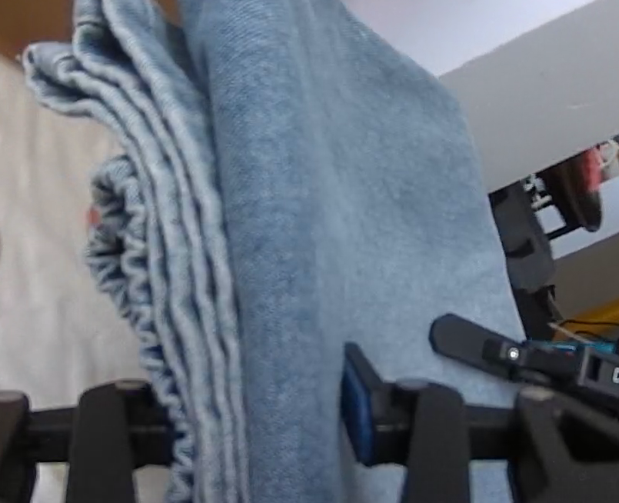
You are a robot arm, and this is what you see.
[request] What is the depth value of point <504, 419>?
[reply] Roughly 102 mm
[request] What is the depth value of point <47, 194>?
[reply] Roughly 465 mm
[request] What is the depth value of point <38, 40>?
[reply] Roughly 491 mm
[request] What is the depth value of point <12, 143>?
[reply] Roughly 448 mm
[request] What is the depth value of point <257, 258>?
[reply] Roughly 118 mm
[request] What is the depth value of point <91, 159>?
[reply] Roughly 523 mm
